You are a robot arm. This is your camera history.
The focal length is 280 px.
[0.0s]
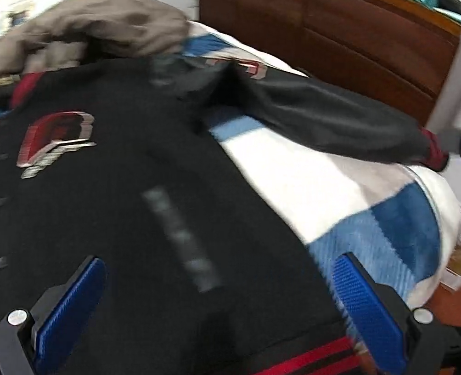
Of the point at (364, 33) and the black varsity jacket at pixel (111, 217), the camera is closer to the black varsity jacket at pixel (111, 217).
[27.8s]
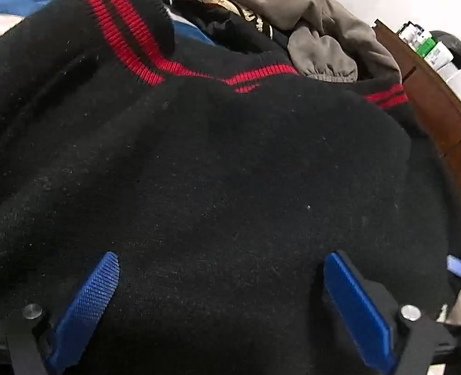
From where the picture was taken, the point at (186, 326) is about 95 millimeters away.
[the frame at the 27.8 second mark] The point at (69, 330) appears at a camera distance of 62 millimeters.
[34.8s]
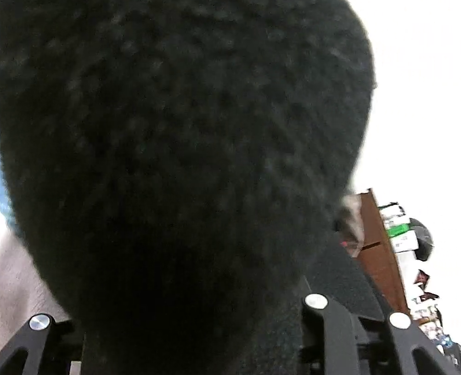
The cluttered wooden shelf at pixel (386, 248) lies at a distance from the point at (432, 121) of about 1249 millimeters.
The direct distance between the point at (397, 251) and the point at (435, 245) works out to 427 millimeters.
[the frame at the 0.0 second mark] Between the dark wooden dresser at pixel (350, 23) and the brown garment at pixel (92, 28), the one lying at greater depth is the dark wooden dresser.
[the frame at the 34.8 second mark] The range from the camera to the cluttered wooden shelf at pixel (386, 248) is 1141 millimeters.
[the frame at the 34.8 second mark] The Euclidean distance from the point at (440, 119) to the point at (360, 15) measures 1008 millimeters.
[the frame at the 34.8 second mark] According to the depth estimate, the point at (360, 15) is 1355 millimeters from the camera.
